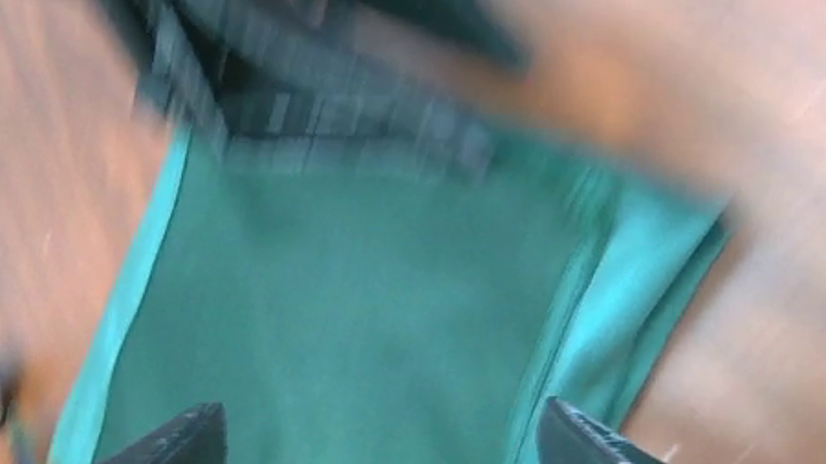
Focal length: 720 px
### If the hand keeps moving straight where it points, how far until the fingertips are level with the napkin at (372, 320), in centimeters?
~9.3 cm

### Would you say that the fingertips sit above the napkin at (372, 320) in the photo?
no

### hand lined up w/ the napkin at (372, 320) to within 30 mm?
no

